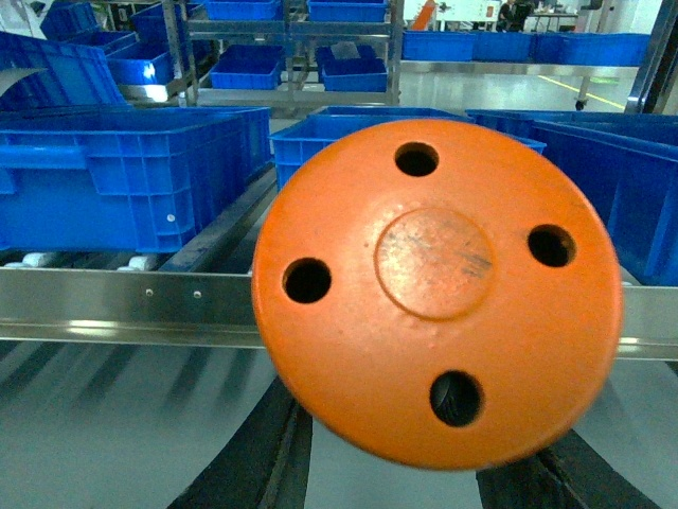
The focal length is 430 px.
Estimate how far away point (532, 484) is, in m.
0.071
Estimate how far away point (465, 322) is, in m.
0.073
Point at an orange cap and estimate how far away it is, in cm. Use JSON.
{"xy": [434, 292], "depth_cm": 7.4}
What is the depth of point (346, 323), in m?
0.074
